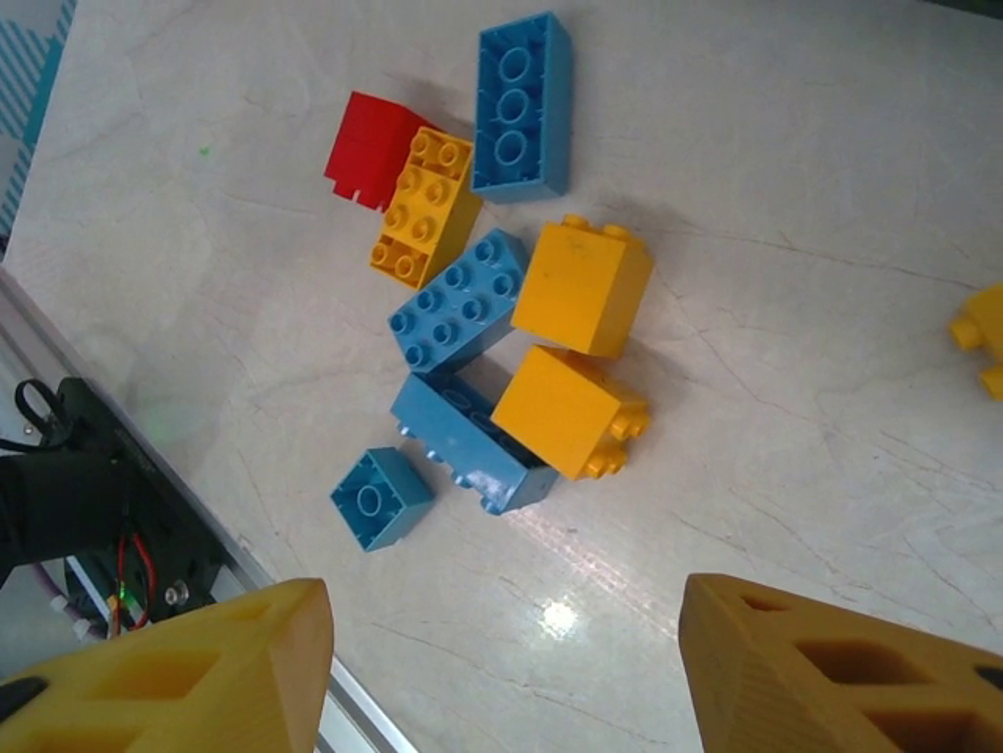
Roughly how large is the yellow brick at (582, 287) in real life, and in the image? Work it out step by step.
Actual size ≈ 4.3 cm
Edges: (562, 346), (605, 226)
Apparent size = sqrt((605 - 562)^2 + (346 - 226)^2) = 127 px
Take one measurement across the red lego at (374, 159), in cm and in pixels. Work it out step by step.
Actual size ≈ 4.3 cm
Edges: (358, 201), (397, 104)
Apparent size = sqrt((397 - 358)^2 + (201 - 104)^2) = 105 px
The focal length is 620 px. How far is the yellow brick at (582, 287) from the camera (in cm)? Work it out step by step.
Depth = focal length * actual size / apparent size = 620 * 4.3 / 127 = 21.0 cm
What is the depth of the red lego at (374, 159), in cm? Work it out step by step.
Depth = focal length * actual size / apparent size = 620 * 4.3 / 105 = 25.4 cm
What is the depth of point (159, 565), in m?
0.361
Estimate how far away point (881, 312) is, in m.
0.188
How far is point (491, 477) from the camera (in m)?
0.221
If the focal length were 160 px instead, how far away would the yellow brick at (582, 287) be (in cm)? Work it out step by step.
Depth = focal length * actual size / apparent size = 160 * 4.3 / 127 = 5.4 cm
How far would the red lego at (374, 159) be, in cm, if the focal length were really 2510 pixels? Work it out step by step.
Depth = focal length * actual size / apparent size = 2510 * 4.3 / 105 = 102.8 cm
